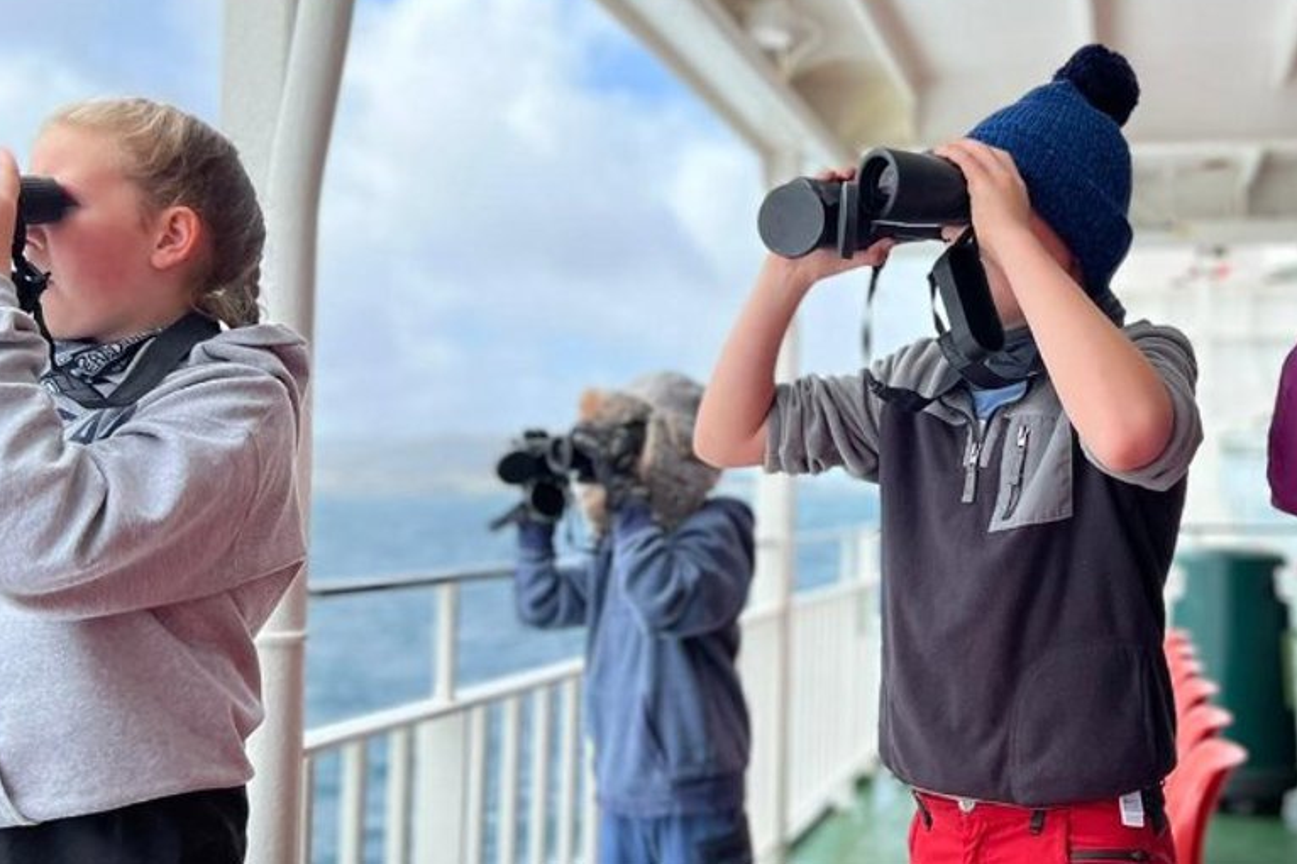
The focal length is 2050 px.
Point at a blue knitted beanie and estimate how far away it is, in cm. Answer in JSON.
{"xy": [1077, 156], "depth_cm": 188.2}
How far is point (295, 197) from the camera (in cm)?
228.5
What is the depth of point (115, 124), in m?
1.726
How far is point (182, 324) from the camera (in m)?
1.744
